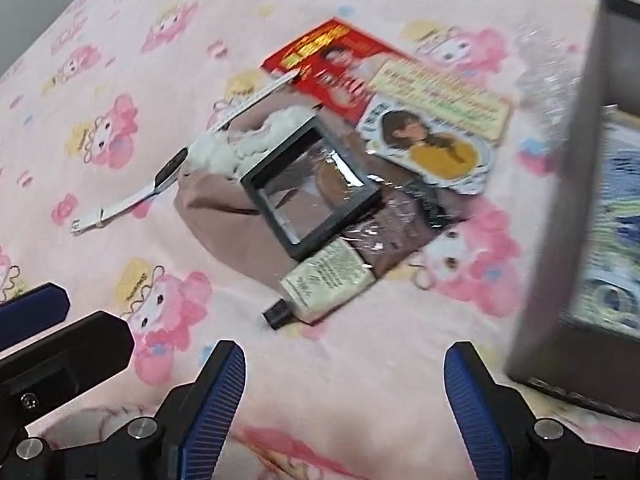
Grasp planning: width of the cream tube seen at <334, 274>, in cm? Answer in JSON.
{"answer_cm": 3}
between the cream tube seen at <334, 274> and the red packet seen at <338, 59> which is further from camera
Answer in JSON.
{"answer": "red packet"}
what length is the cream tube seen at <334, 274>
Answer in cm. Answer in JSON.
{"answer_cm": 7}
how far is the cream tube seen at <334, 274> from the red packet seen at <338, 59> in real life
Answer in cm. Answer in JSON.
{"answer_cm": 19}
